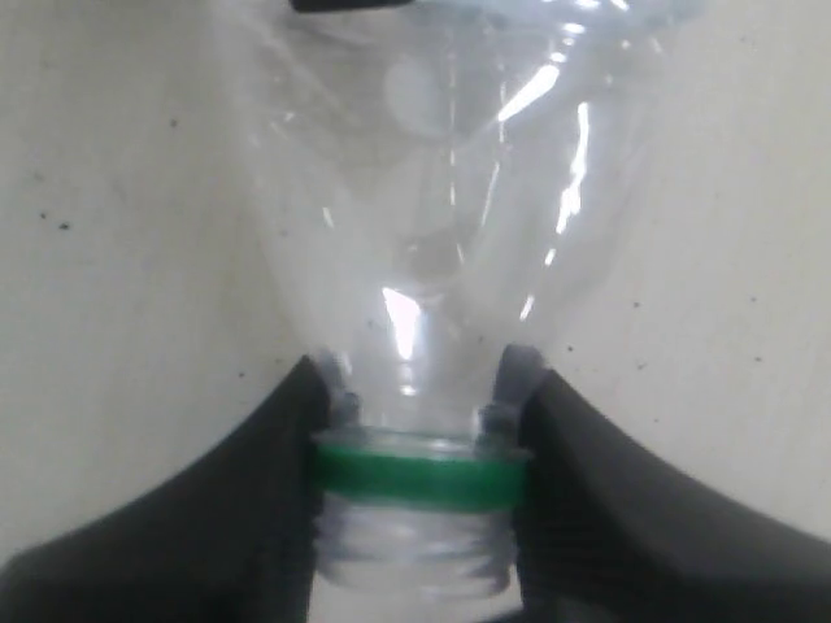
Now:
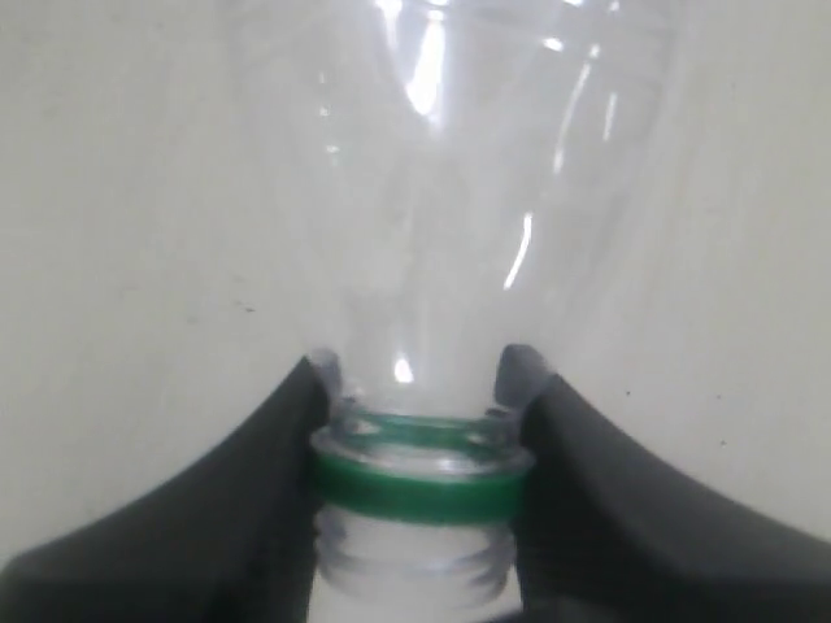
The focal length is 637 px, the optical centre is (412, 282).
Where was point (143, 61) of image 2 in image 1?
out of view
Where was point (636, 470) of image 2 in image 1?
on the gripper
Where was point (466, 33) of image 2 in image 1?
out of view
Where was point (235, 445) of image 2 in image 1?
on the gripper
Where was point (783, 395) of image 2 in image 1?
[821, 286]
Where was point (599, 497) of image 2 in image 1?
on the gripper
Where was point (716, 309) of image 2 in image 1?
[737, 178]
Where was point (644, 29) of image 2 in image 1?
out of view
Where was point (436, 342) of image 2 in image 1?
[359, 250]
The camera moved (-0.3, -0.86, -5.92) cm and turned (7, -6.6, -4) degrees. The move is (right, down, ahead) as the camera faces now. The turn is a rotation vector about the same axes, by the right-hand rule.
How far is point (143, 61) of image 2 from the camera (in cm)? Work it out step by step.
Match in image 1: out of view, so can't triangulate
Estimated depth ≈ 19.7 cm
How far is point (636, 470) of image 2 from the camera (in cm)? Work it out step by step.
Match in image 1: it moves with the camera, so can't triangulate
Estimated depth ≈ 8.5 cm
